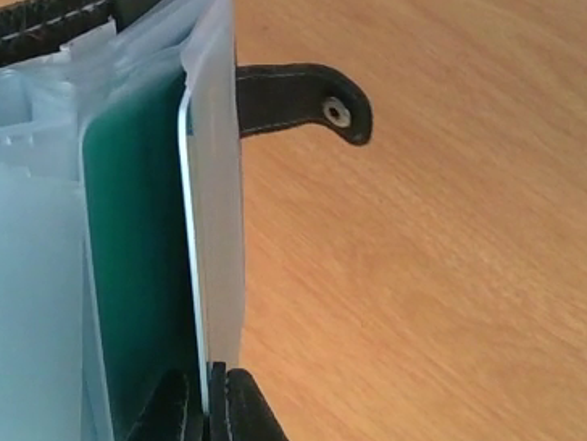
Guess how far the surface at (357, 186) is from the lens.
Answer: About 41.0 cm from the camera.
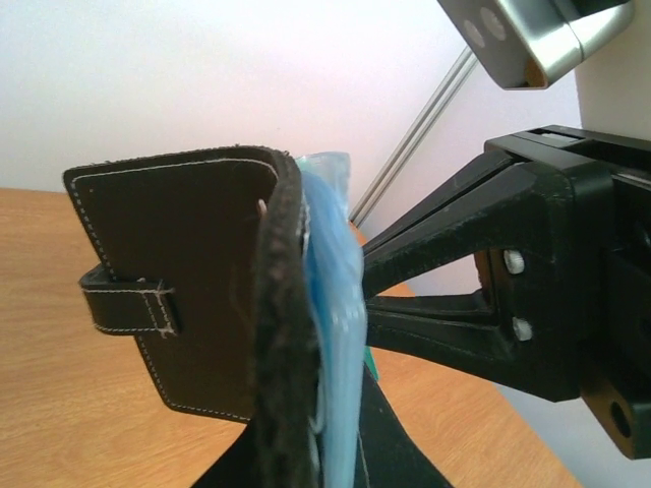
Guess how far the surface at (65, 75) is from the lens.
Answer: About 45.6 cm from the camera.
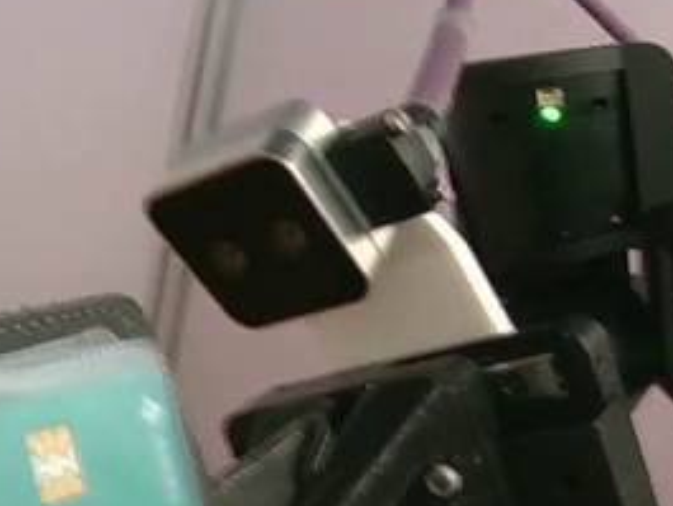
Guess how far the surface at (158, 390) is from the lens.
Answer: About 17.2 cm from the camera.
